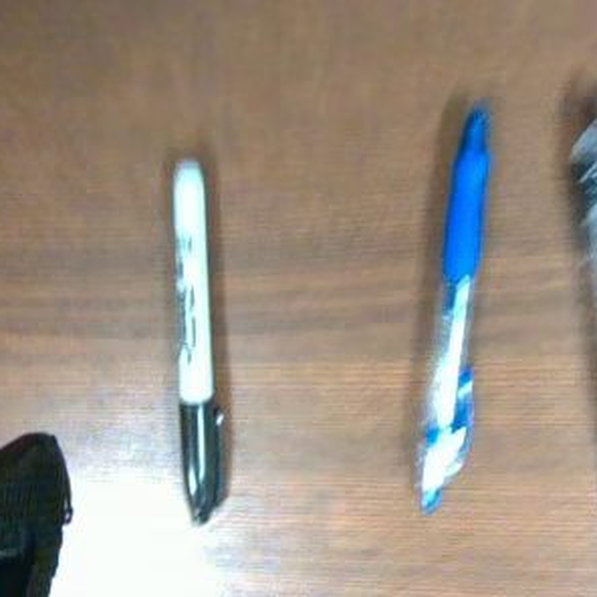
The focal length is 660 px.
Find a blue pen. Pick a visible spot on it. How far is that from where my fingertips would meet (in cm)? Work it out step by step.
Where the fingertips would meet: pixel (341, 467), depth: about 9.5 cm
Blue pen: pixel (450, 406), depth: about 23.4 cm
Forward = object depth - fingertip depth = 23.4 - 9.5 = 13.9 cm
Right of the fingertips: about 3.8 cm
Down from the fingertips: about 2.7 cm
Straight-line distance = sqrt(forward^2 + right^2 + down^2) = sqrt(13.9^2 + 3.8^2 + 2.7^2) = 14.7 cm
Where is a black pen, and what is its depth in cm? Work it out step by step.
Pixel: (198, 412)
Edge pixels: (193, 160), (205, 520)
Apparent span = sqrt((205 - 193)^2 + (520 - 160)^2) = 360 px
Real span: about 13.7 cm
Depth = focal length * real span / apparent span = 660 * 13.7 / 360 = 25.1 cm
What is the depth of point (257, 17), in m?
0.23
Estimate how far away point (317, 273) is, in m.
0.24
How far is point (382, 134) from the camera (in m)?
0.23
